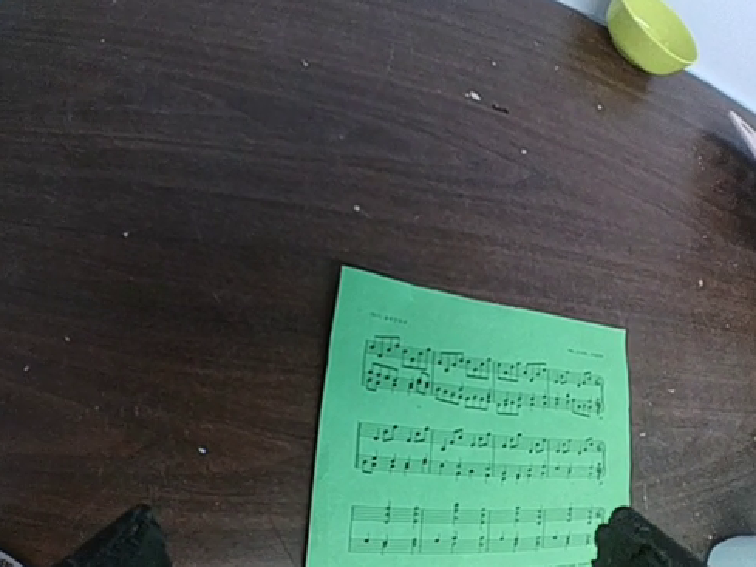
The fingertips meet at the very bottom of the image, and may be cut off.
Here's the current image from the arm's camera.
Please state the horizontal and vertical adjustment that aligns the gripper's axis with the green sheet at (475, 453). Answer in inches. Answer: right: 2.0, then down: 4.5
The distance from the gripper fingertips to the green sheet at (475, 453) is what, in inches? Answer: 7.6
